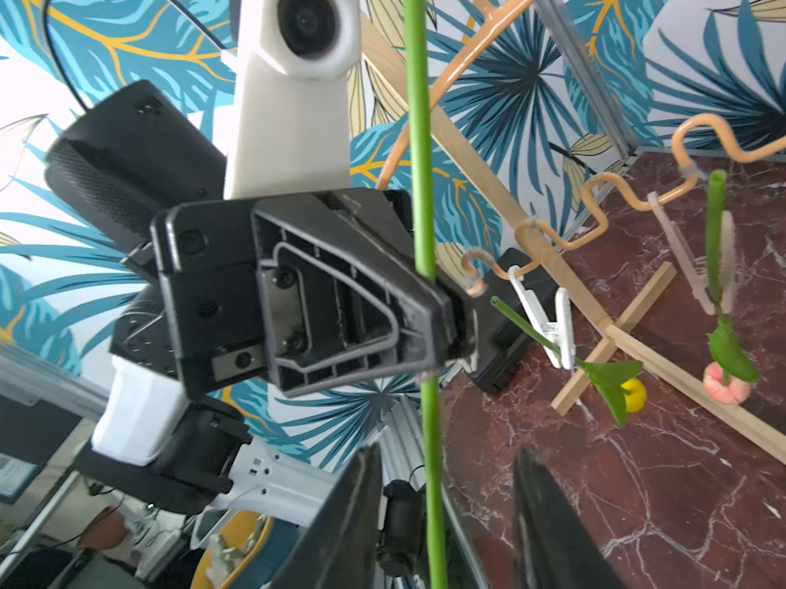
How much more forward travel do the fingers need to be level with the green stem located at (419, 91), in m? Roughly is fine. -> 0.03 m
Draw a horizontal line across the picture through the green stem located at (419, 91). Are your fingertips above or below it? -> below
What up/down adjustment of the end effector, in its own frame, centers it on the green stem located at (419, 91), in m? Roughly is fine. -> 0.08 m up
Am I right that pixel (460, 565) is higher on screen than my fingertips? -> no
